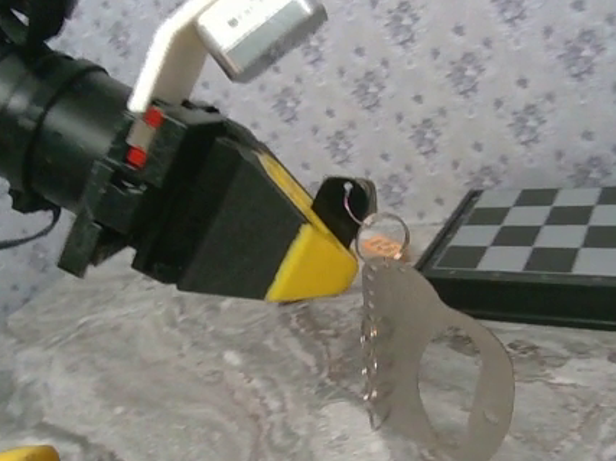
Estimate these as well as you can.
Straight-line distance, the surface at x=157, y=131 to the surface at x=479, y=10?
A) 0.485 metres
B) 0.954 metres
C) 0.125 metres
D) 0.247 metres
A
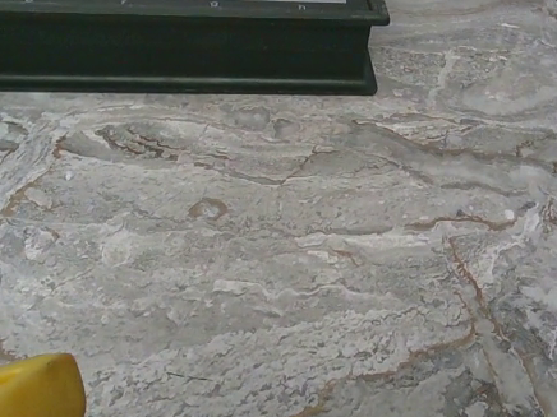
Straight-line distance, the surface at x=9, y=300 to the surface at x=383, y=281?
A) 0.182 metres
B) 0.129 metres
B
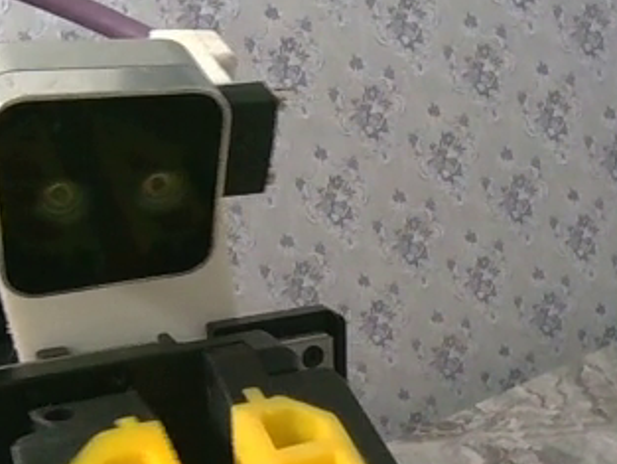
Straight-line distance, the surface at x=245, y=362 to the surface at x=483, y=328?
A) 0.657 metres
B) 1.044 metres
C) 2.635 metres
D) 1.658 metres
A
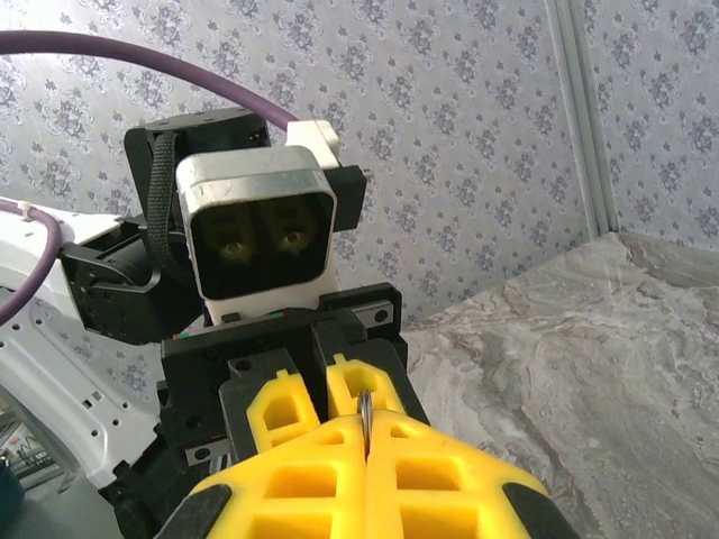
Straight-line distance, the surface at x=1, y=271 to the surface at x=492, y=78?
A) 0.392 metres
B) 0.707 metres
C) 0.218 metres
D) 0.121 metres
B
